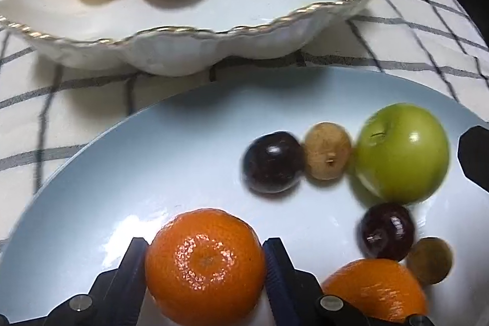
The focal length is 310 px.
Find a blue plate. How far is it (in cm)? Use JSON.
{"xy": [69, 188], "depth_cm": 13.5}
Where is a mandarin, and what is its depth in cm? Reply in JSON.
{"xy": [205, 267], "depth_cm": 9.7}
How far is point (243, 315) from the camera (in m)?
0.10
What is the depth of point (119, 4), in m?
0.21
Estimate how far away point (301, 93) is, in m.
0.16
